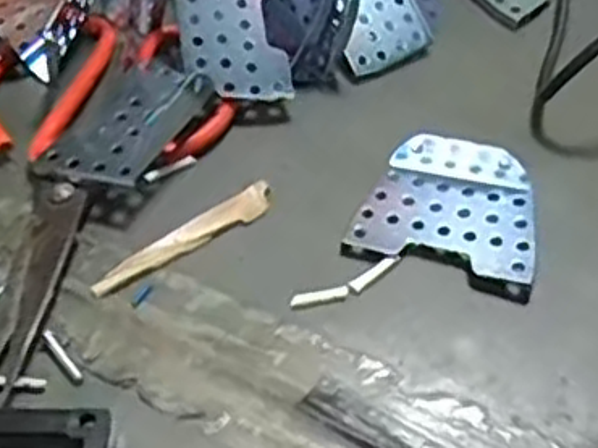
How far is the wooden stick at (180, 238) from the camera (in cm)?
36.2
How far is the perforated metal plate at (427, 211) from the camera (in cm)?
36.7
